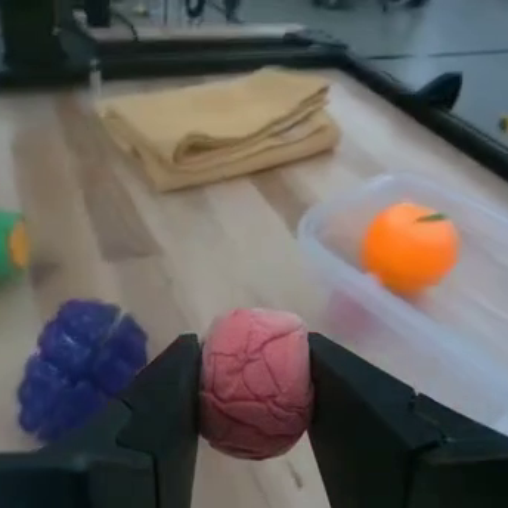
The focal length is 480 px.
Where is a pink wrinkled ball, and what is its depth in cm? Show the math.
Location: (256, 396)
Edges: (256, 309), (256, 458)
Span in the image = 458 - 309 = 149 px
Real span ≈ 2.9 cm
Depth = focal length * real span / span in the image = 480 * 2.9 / 149 = 9.3 cm
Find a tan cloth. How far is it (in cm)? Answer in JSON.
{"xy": [210, 132], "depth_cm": 36.9}
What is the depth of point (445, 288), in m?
0.308
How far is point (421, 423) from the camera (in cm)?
6.5
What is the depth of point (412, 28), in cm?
388.7
